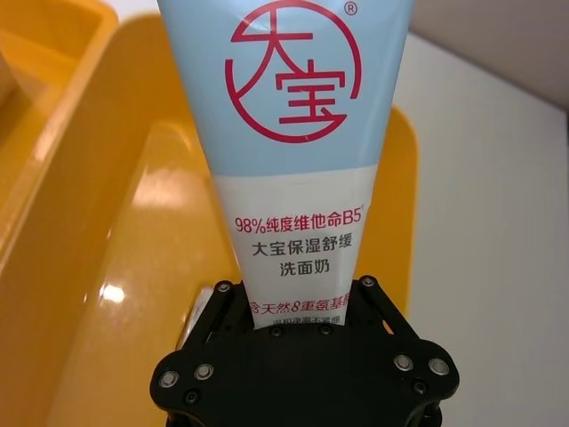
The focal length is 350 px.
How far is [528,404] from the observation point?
360 millimetres

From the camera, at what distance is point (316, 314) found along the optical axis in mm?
123

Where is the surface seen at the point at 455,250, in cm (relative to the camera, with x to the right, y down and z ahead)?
(18.3, 4.1, 37.7)

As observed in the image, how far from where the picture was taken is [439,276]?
36.2 centimetres

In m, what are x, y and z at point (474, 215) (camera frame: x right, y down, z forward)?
(0.214, 0.004, 0.396)

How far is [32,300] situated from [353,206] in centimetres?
17.5

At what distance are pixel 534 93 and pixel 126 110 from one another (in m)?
0.526

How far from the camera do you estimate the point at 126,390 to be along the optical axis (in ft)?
0.786

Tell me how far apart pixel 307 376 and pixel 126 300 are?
197 millimetres

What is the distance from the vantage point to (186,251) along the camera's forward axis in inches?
11.05

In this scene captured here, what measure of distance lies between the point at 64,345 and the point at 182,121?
18.5cm

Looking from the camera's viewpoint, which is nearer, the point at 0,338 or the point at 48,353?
the point at 0,338

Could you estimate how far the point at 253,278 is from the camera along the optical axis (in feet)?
0.368

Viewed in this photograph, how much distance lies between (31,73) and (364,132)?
0.973ft

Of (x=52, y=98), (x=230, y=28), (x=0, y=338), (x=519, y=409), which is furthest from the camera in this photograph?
(x=519, y=409)

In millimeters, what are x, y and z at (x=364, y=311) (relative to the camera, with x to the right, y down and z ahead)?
(31, 40, 139)

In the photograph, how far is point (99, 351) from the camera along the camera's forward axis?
23.9 cm

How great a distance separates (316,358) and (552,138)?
20.83 inches

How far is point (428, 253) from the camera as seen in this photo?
363 mm

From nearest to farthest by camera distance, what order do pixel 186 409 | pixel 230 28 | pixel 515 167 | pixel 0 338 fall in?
1. pixel 230 28
2. pixel 186 409
3. pixel 0 338
4. pixel 515 167

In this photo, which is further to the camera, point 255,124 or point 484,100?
point 484,100

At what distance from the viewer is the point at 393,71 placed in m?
0.084

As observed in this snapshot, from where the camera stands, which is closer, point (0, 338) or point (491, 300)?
point (0, 338)
